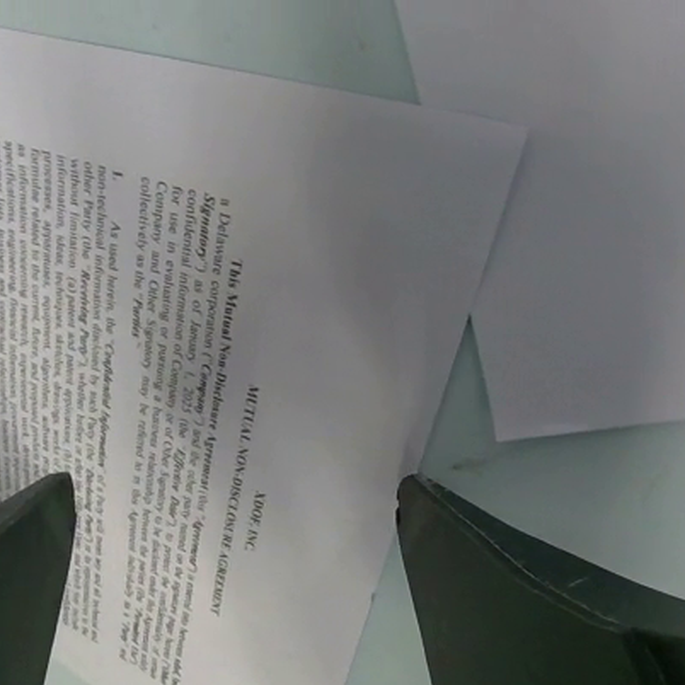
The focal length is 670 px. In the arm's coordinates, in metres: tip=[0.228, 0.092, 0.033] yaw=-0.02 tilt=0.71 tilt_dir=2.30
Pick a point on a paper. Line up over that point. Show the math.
Paper: at (174, 282)
Spot straight below the gripper: (277, 439)
Error right in the picture ≈ -0.028 m
Error up in the picture ≈ 0.035 m
Picture right, in the arm's axes = (cos(yaw), sin(yaw)) = (cos(-0.02), sin(-0.02)) = (1.000, -0.020)
Picture up, in the arm's axes = (-sin(yaw), cos(yaw)) = (0.020, 1.000)
Move = error right × picture right + error up × picture up = -0.028 × (1.000, -0.020) + 0.035 × (0.020, 1.000) = (-0.027, 0.036) m
Target = tip + move = (0.228, 0.092) + (-0.027, 0.036) = (0.201, 0.128) m
Distance to move = √((-0.027)² + 0.036²) = 0.045 m
Lined up before moving (within 0.02 m)? 0.045 ≥ 0.02, so no
